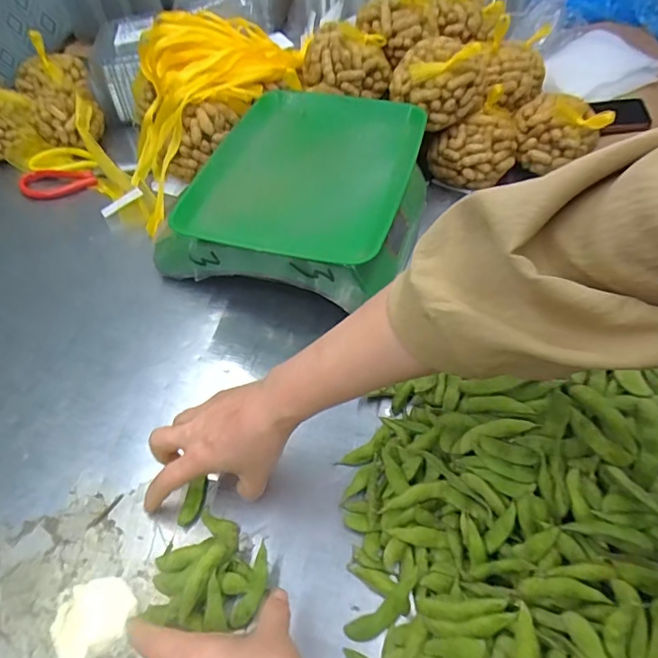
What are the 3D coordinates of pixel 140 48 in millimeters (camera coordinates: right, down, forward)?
(-263, -391, 719)

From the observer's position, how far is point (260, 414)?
38.3 centimetres

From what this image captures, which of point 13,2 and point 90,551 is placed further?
point 13,2

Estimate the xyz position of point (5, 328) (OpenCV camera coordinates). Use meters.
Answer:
(-0.372, -0.001, 0.593)

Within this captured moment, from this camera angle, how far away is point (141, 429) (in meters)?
0.504

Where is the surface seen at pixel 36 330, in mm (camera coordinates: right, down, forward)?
(-337, 2, 595)

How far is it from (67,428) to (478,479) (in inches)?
15.47

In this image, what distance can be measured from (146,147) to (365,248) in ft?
1.373

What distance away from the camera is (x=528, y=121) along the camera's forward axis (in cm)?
68.3

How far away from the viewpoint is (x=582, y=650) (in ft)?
1.015

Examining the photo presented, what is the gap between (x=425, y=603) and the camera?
36.2 centimetres

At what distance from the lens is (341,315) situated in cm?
56.4

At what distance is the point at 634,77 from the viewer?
0.801 metres

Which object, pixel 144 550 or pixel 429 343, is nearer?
pixel 429 343

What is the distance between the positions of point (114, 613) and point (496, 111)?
0.697 meters

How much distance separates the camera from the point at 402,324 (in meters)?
0.318

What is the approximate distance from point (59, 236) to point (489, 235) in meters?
0.600

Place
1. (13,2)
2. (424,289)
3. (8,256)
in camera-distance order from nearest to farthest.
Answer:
1. (424,289)
2. (8,256)
3. (13,2)

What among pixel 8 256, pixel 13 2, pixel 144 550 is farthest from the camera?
pixel 13 2

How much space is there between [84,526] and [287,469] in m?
0.179

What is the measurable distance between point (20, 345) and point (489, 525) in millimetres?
522

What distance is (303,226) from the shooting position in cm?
52.3

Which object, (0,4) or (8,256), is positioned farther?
(0,4)
